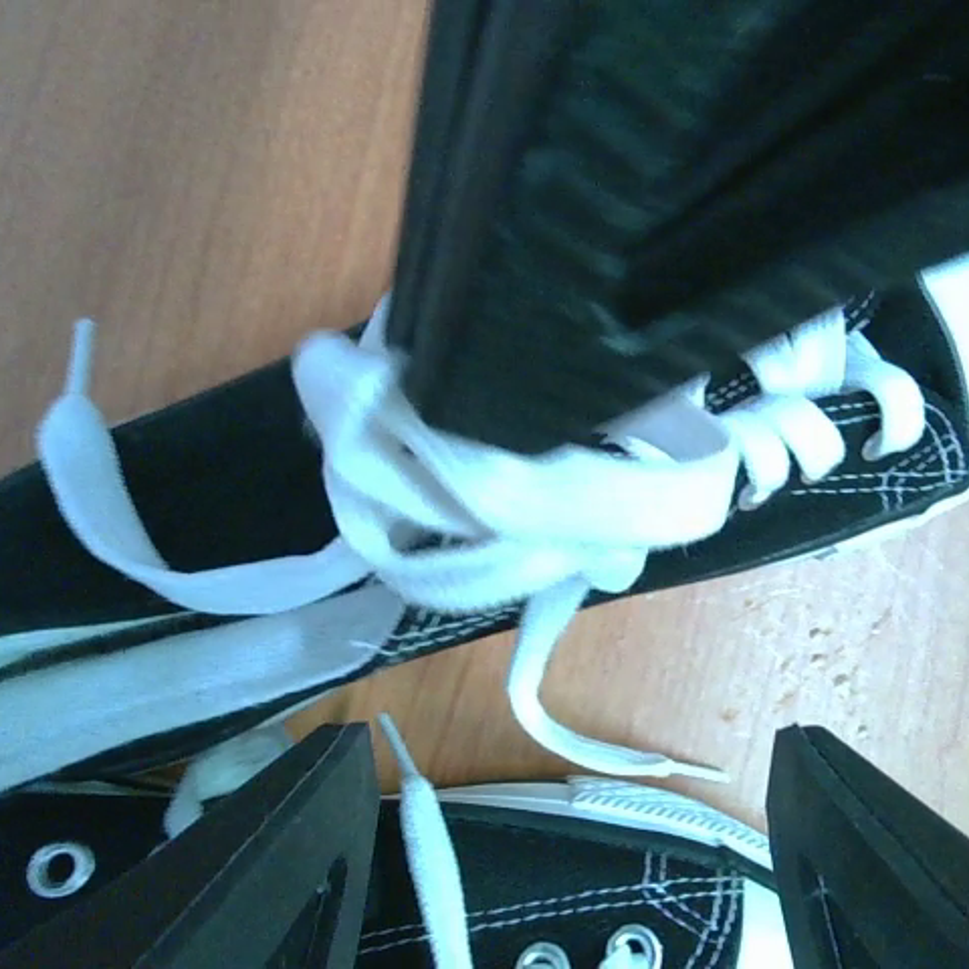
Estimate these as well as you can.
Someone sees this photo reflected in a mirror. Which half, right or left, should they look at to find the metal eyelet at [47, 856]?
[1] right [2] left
[1] right

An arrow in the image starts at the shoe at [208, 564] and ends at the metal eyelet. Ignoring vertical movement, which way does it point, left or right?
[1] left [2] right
[1] left

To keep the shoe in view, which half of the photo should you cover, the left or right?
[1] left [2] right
[2] right

